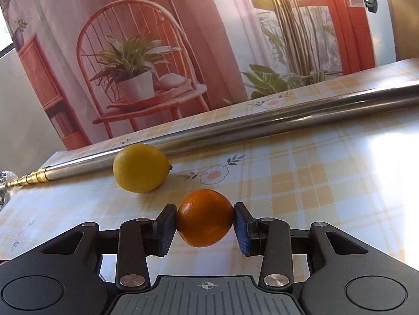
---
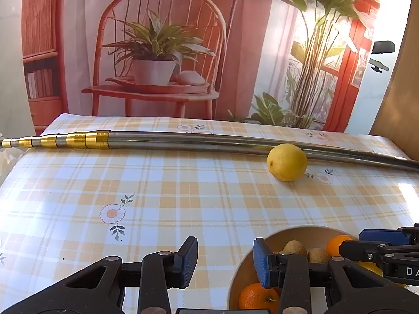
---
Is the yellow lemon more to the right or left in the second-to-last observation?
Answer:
Left
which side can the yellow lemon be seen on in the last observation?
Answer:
Right
